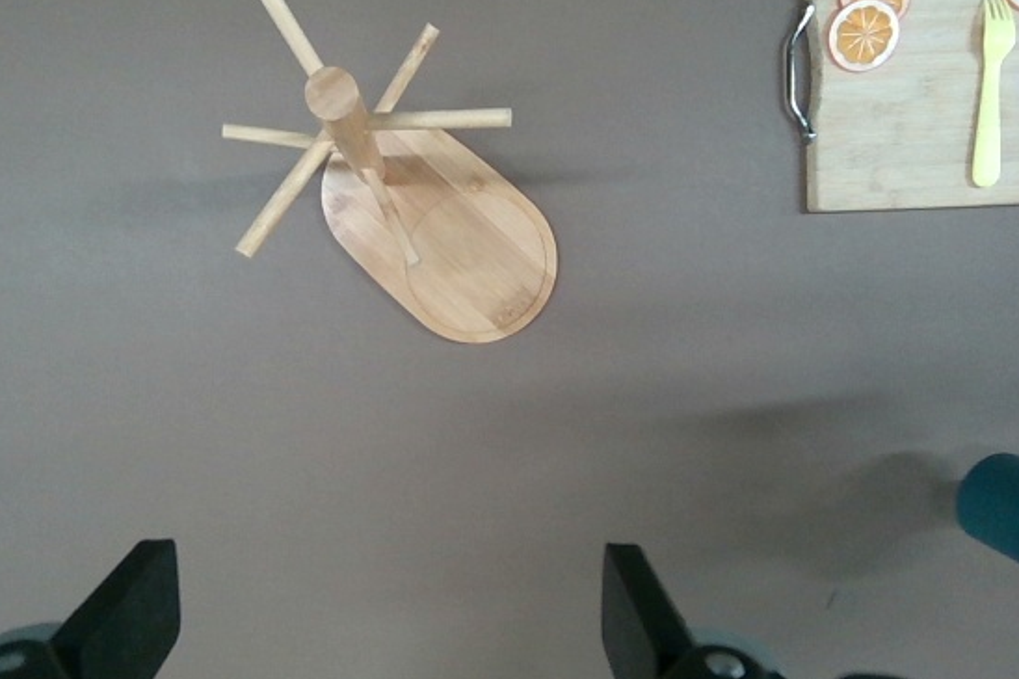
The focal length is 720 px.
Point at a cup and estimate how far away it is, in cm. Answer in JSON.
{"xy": [997, 505], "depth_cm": 57.7}
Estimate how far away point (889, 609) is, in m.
0.66
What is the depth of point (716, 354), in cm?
63.4
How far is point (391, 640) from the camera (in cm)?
64.6
